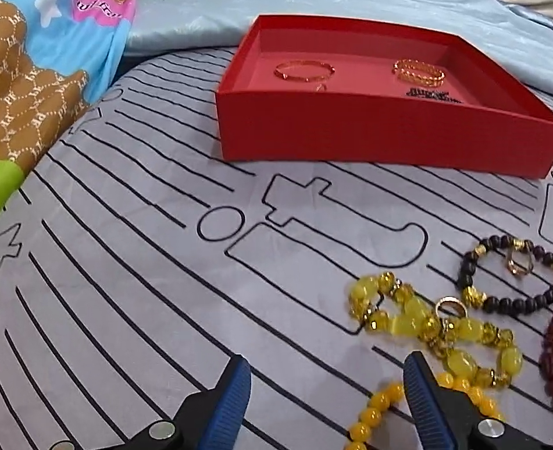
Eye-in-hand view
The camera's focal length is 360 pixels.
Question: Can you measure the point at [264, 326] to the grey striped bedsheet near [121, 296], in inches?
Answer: 2.8

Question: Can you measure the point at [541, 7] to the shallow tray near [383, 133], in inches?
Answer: 48.1

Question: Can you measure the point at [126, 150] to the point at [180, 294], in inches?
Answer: 5.5

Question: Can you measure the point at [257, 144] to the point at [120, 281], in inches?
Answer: 4.5

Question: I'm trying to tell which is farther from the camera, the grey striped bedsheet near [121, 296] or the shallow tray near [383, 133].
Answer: shallow tray

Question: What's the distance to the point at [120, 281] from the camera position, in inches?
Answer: 6.5

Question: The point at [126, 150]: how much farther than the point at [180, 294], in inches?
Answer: 3.4

